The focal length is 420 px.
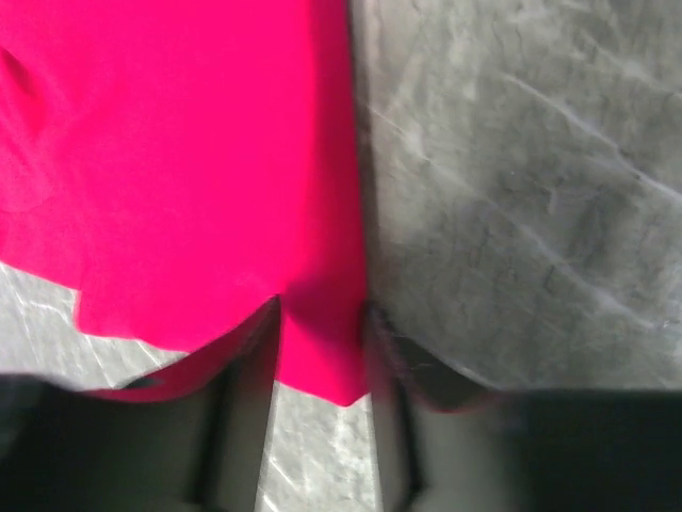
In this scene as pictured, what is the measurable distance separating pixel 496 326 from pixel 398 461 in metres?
0.078

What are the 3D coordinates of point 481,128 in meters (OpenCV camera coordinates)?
(0.040, -0.037, 0.117)

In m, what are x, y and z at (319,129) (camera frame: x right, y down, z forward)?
(-0.007, -0.042, 0.135)

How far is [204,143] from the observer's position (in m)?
0.171

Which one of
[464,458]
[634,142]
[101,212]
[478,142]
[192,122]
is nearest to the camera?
[464,458]

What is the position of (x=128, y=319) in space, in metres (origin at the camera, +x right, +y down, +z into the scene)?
(-0.114, 0.033, 0.225)

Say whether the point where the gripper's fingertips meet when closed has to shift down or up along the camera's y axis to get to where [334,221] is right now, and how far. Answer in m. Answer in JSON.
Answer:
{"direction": "up", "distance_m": 0.030}

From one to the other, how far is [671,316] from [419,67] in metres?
0.094

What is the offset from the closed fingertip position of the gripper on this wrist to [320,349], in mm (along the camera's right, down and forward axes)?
(-1, 16, 6)

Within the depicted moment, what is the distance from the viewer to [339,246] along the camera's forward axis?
0.142 meters

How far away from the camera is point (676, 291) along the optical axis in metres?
0.099

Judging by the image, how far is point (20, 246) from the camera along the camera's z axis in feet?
1.115

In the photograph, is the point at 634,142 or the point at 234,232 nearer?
the point at 634,142

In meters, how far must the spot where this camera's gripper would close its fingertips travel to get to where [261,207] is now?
0.045

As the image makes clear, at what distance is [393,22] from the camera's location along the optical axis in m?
0.124

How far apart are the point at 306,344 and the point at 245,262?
43mm

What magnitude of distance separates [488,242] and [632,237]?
0.035m

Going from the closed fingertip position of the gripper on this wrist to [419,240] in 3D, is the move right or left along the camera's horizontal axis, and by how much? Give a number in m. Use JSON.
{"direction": "right", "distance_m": 0.032}

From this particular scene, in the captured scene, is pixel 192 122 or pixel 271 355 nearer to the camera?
pixel 271 355

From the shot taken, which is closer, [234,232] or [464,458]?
[464,458]

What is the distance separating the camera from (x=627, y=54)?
9.4cm

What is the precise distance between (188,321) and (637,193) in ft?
0.598

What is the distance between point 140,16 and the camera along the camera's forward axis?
178 mm

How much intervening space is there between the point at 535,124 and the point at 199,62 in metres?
0.125

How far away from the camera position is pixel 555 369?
0.394ft

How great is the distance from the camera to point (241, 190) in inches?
6.49

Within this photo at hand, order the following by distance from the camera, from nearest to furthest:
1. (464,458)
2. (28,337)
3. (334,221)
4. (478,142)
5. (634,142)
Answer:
(464,458)
(634,142)
(478,142)
(334,221)
(28,337)
